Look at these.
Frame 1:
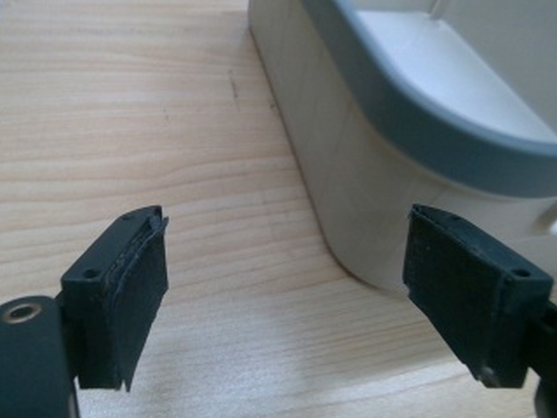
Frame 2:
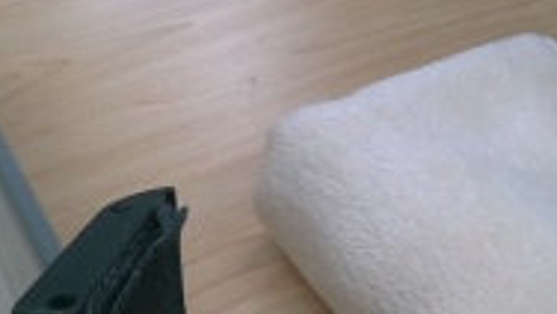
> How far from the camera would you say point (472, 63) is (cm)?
about 26.4 centimetres
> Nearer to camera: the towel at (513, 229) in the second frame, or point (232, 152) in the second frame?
the towel at (513, 229) in the second frame
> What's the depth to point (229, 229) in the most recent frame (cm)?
about 25.9 centimetres
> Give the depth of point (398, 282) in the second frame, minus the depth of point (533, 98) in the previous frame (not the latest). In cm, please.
-7.7 centimetres
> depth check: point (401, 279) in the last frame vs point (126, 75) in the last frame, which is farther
point (126, 75) in the last frame
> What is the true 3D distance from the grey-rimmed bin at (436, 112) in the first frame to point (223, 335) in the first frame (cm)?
about 10.2 centimetres
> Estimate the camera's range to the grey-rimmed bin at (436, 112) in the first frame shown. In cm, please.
about 9.4 centimetres
